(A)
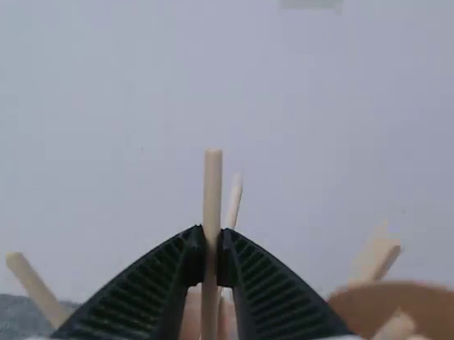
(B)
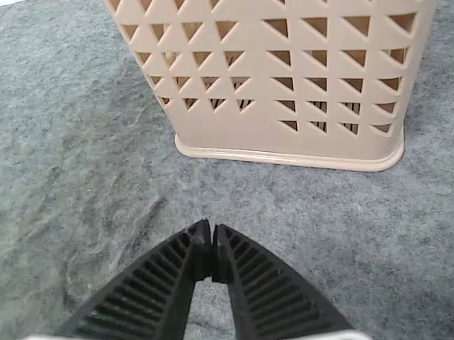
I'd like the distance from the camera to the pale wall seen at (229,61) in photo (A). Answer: 33.2 centimeters
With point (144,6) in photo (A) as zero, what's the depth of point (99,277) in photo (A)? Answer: 9.0 centimeters
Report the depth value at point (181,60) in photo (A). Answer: 34.1 centimeters
